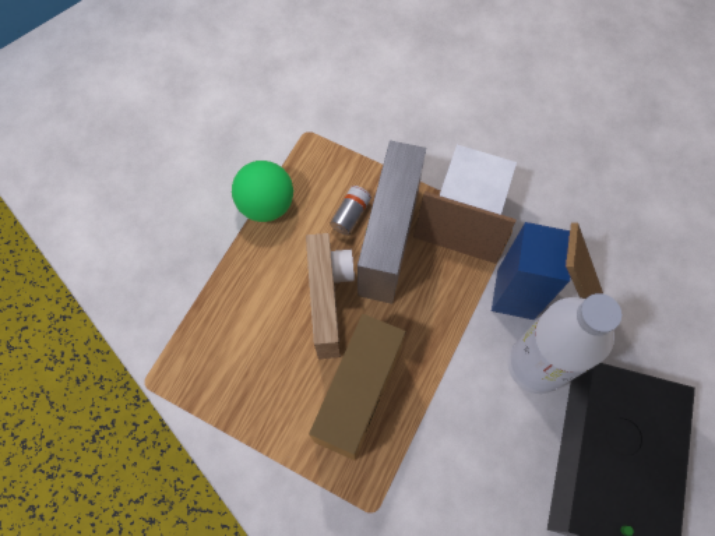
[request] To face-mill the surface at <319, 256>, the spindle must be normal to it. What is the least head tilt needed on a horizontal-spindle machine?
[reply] about 90°
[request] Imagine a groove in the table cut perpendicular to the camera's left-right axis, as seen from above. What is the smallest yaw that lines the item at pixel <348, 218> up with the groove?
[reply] about 29°
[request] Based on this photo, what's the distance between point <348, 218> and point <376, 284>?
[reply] about 3.7 inches
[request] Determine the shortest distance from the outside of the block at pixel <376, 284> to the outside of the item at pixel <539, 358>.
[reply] about 5.2 inches
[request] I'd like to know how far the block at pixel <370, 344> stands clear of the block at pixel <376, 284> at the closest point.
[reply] about 1.6 inches
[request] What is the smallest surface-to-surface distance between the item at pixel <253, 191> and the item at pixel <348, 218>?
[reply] about 1.8 inches
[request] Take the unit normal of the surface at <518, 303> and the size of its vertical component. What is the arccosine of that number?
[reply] about 90°
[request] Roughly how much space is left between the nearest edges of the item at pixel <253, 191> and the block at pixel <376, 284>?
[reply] about 3.6 inches
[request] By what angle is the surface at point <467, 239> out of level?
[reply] about 79°
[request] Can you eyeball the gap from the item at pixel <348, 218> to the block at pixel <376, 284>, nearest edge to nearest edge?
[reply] about 0.4 inches
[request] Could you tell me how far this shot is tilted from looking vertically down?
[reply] about 21°
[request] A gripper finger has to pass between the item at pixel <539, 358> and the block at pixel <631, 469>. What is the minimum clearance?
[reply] about 0.2 inches
